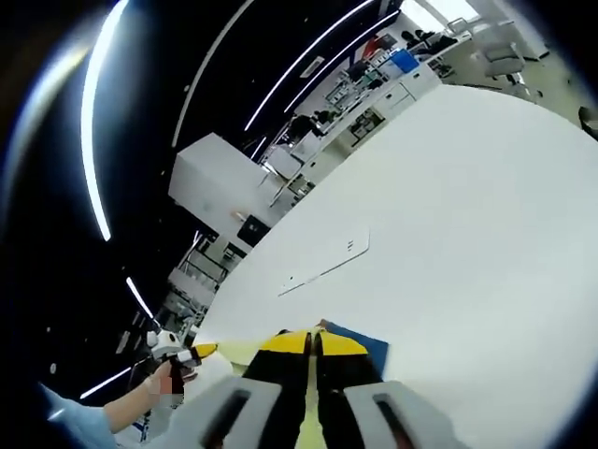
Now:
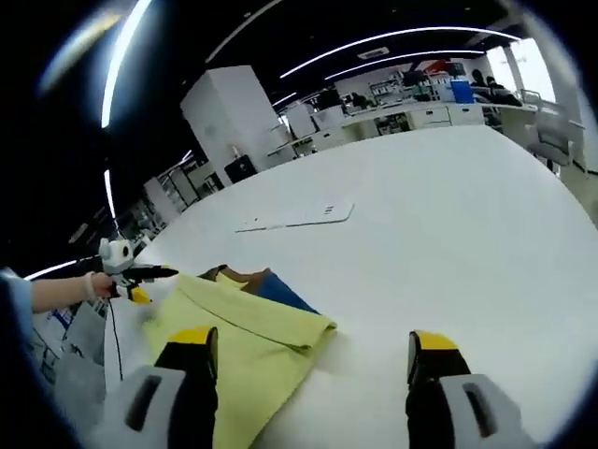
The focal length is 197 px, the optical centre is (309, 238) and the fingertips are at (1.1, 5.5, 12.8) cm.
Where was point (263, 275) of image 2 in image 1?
[321, 326]
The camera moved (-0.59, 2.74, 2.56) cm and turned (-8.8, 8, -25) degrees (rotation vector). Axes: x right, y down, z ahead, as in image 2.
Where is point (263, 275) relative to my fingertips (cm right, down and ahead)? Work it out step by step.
Match in image 1: (321, 326)
Lens distortion: too large to triangulate
Estimated depth ≈ 25.9 cm
Right of the camera ≈ -6.2 cm
Down from the camera ≈ 5.0 cm
From the fingertips = (right, down, depth) − fingertips = (-6.2, 5.0, 25.9) − (1.1, 5.5, 12.8) = (-7.3, -0.5, 13.1) cm
Between the fingers? no
